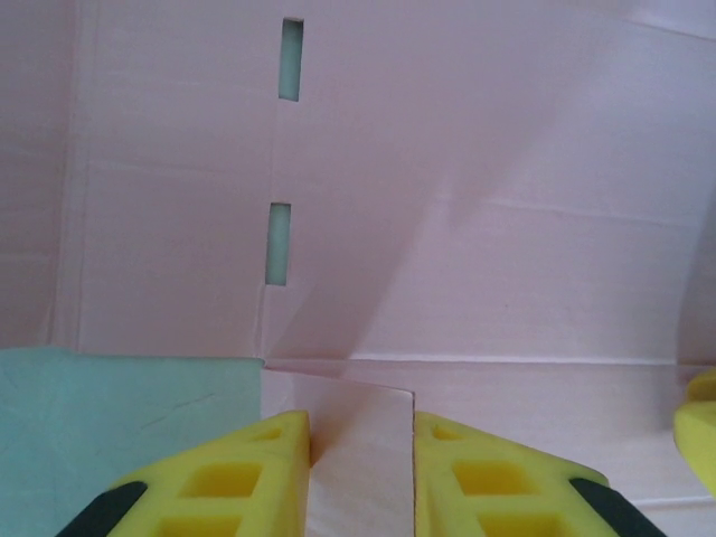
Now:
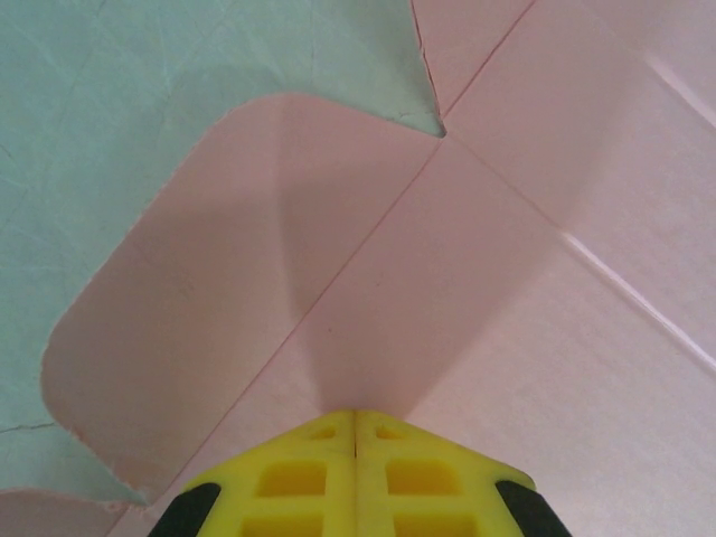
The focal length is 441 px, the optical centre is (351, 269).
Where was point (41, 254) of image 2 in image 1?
[36, 479]
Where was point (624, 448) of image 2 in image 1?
out of view
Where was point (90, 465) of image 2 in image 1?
out of view
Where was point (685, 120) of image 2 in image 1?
[579, 350]
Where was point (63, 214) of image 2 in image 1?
[62, 440]
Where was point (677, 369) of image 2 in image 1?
out of view
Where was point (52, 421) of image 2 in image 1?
out of view
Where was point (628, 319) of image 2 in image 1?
hidden
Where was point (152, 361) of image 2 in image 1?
out of view
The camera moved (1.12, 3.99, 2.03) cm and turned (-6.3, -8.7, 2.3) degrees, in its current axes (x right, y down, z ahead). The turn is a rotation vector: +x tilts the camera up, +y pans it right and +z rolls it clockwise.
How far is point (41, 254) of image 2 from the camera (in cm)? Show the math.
Same point in image 1: (36, 479)
Lens distortion: small
Without the rotation = (36, 479) rotated by (6.3, 8.7, -2.3) degrees = (145, 417)
Parallax in y = 417 − 254 = 163 px
Pixels from centre = 417 − 269 = 148 px
Depth = (focal length × move down − pixels from centre × move ahead) / parallax = (441 × 3.99 − 148 × 2.03) / 163 = (1759.59 − 300.44) / 163 = 1459.15 / 163 = 9.0 cm
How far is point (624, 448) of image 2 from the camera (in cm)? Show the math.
Same point in image 1: out of view, so can't triangulate
Depth by eye ≈ 10.0 cm
